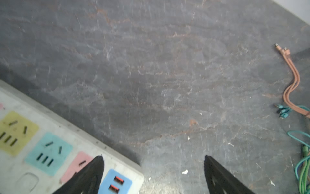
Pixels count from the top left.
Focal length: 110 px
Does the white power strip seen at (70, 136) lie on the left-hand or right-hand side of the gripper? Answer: left
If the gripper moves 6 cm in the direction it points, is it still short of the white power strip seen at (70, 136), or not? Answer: no
